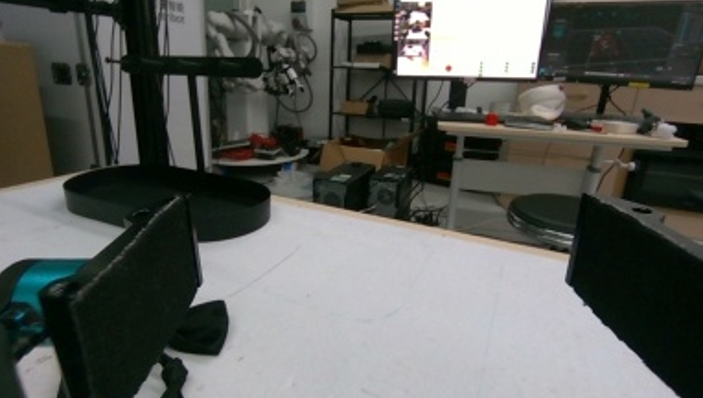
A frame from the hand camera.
Point (696, 177) and point (553, 96) differ in depth, and the closer of them is point (553, 96).
From the camera's viewpoint, the closer of point (321, 257) and point (164, 356) is point (164, 356).
The distance separating point (553, 96) and point (696, 177) is roughly 1.08 meters.
Measured in 3D, the distance from point (321, 257) to point (41, 170) is 1.92 meters.
Judging by eye, point (148, 13) is 1.30 meters from the camera.
Seen from the camera, point (41, 170) lies at a depth of 1.75 meters.
